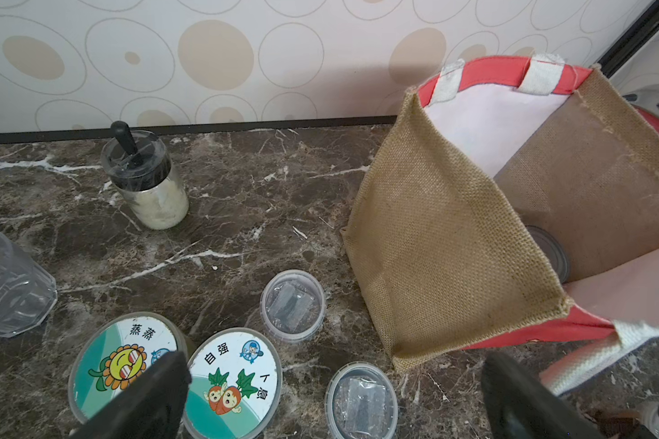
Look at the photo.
What forward distance along the tool axis separates the fingertips from the canvas bag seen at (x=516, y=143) (centimeters)?

32.9

What's the approach-axis offset to the cartoon label seen at (x=138, y=339) from the fingertips (centimeters)?

11.7

Quick one: is the cartoon label seen at (x=138, y=339) leftward of the tool tip?

yes

